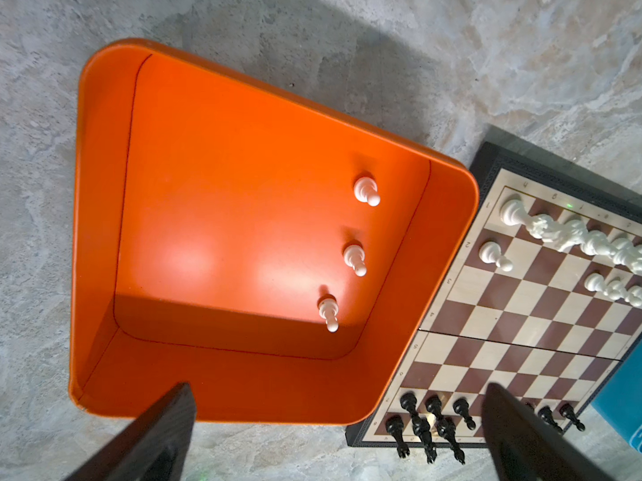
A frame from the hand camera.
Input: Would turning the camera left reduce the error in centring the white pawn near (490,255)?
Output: no
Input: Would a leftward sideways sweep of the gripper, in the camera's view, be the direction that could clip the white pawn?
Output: no
